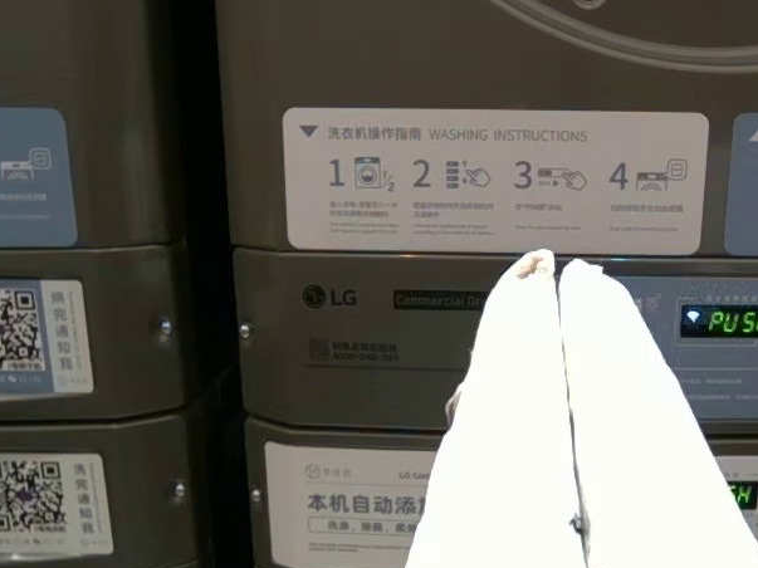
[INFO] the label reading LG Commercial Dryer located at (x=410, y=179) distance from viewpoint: 56 centimeters
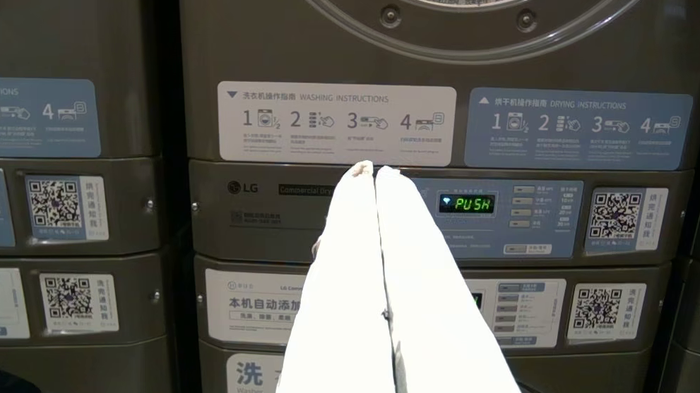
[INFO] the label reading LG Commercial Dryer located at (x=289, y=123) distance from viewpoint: 56 centimeters
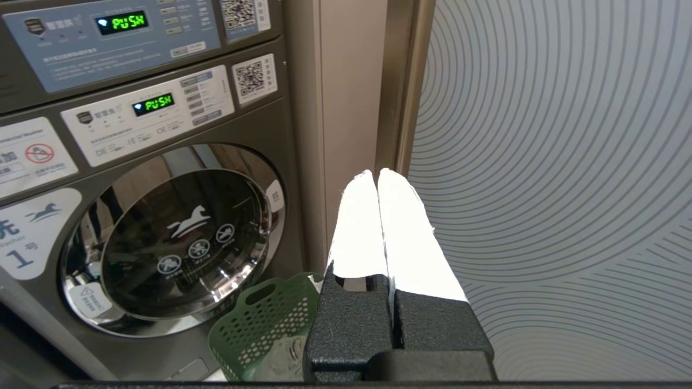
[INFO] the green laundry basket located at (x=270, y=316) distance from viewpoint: 110 centimeters
